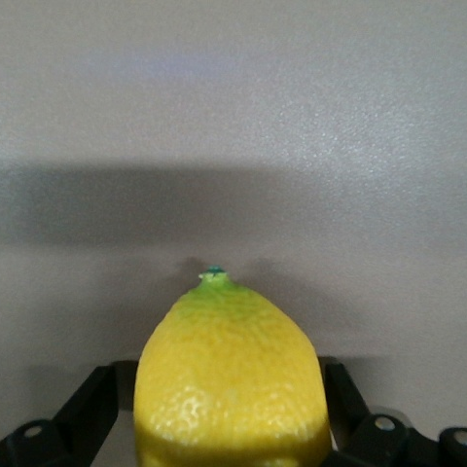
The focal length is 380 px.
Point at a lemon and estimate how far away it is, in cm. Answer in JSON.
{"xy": [230, 389], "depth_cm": 9.6}
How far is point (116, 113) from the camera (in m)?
0.132
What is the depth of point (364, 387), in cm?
14.9
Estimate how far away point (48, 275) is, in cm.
14.1
